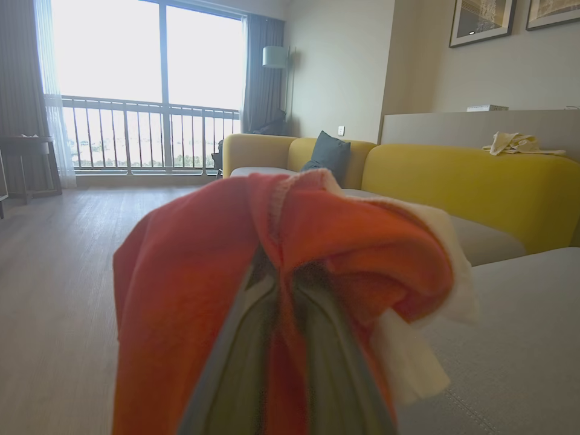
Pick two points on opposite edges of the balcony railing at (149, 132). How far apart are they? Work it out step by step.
Actual size ≈ 77.0 cm
Edges: (147, 172), (152, 102)
Apparent size = sqrt((152 - 147)^2 + (172 - 102)^2) = 70 px
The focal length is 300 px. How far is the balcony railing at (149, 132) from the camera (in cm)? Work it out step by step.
Depth = focal length * actual size / apparent size = 300 * 77.0 / 70 = 330.0 cm
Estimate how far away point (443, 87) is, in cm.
207.6
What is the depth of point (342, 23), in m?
2.602
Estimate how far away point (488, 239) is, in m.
1.058
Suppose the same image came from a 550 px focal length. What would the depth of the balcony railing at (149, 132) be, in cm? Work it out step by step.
Depth = focal length * actual size / apparent size = 550 * 77.0 / 70 = 605.0 cm
